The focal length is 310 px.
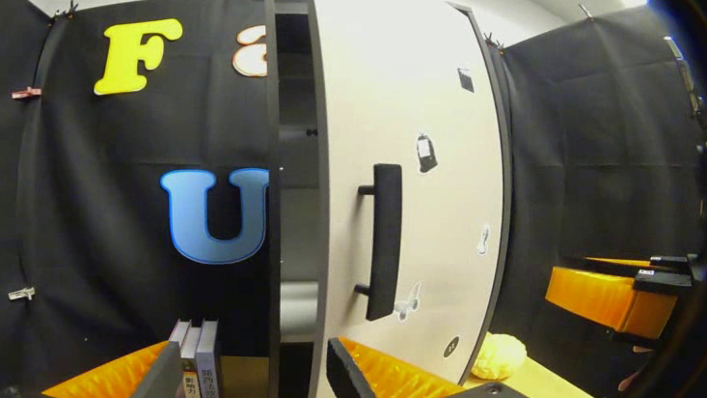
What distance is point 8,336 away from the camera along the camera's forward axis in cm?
35.2

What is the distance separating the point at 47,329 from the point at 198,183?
79.0 cm

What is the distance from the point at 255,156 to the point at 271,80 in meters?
0.470

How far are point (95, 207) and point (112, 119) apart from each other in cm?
30.7

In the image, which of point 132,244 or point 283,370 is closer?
point 283,370

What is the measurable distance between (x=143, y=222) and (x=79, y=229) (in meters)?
0.221

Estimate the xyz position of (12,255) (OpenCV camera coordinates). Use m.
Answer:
(-0.934, 0.199, 0.449)

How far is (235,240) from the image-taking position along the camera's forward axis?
0.796 metres

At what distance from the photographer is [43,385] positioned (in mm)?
421

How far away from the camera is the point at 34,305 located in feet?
1.655

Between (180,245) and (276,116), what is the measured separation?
1.924 feet

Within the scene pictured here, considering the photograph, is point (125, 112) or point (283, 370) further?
point (125, 112)

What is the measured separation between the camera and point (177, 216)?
2.422 feet

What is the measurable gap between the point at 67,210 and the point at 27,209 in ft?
0.483

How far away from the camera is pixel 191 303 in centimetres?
76.6

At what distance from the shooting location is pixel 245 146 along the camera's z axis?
80.9 centimetres

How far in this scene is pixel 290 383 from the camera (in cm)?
43.0

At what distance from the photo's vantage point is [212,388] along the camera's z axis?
0.452 m

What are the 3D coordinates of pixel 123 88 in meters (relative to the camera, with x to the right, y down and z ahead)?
(-0.647, -0.388, 0.669)

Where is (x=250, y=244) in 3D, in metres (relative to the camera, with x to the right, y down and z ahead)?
(-0.281, 0.146, 0.809)

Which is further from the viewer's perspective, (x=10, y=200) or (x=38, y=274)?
(x=38, y=274)
